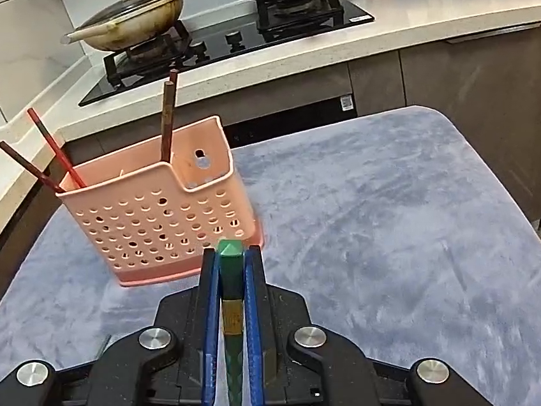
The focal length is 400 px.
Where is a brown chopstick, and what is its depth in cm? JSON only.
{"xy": [27, 165], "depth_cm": 37.1}
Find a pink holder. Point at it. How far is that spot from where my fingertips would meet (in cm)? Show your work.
Where the fingertips would meet: at (236, 272), depth ~ 12.9 cm
Pink holder: at (151, 217), depth ~ 40.1 cm
Ahead = object depth - fingertip depth = 40.1 - 12.9 = 27.2 cm
Right of the fingertips ~ -8.6 cm
Down from the fingertips ~ 1.9 cm
Straight-line distance = sqrt(ahead**2 + right**2 + down**2) = sqrt(27.2**2 + (-8.6)**2 + 1.9**2) = 28.6 cm
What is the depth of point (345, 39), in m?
0.779
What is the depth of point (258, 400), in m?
0.066
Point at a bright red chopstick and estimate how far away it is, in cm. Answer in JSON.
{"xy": [59, 153], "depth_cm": 42.5}
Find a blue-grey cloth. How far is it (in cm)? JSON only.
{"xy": [402, 242], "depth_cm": 36.8}
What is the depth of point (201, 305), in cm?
9.3
